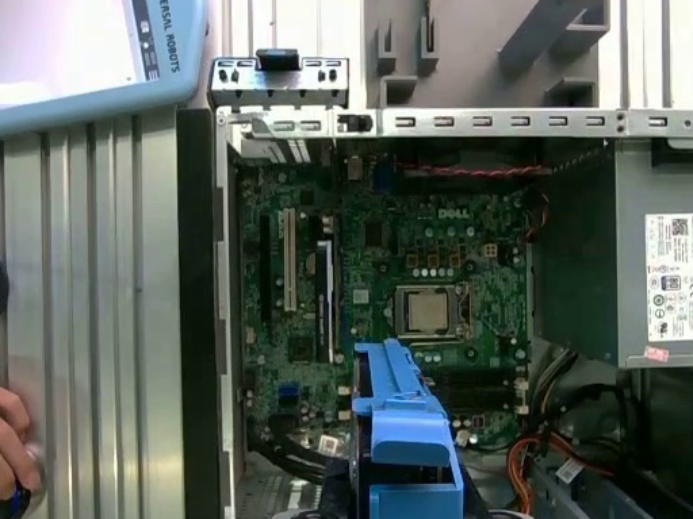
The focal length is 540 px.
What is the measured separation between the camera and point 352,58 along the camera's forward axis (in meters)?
0.475

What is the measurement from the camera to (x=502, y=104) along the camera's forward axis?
1.543ft

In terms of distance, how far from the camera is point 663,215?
31.8 cm

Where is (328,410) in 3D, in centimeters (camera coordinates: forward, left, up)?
(45.2, 1.5, -12.8)

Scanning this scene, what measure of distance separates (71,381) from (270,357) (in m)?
0.179

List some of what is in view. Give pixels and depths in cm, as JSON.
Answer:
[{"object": "blue-rimmed tablet", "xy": [61, 23], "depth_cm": 44.9}]

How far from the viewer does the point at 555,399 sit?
17.84 inches

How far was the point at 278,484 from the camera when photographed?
433 mm

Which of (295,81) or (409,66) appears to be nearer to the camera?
(295,81)

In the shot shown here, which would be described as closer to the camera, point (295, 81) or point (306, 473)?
point (295, 81)

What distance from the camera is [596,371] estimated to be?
462mm

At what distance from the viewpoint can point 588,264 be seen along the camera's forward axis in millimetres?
357

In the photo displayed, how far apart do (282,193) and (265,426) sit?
0.196 meters

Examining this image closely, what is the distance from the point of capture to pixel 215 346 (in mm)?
300

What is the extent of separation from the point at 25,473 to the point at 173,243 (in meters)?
0.224

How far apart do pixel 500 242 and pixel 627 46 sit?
22.0 cm

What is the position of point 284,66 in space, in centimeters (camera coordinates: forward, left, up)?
(34.5, 3.9, 12.3)

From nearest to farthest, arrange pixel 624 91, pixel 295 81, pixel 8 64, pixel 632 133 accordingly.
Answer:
pixel 632 133
pixel 295 81
pixel 8 64
pixel 624 91
